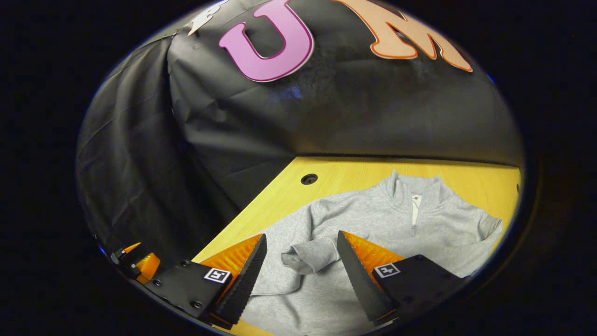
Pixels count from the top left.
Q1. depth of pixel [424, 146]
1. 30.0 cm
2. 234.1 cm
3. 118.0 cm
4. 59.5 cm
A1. 1

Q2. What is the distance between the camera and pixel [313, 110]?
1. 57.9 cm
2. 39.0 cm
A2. 2

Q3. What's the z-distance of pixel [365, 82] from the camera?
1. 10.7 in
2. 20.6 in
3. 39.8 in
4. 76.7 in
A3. 1

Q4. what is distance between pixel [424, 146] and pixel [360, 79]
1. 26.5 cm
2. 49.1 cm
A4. 1

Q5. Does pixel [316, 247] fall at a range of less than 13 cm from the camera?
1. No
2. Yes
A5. 1

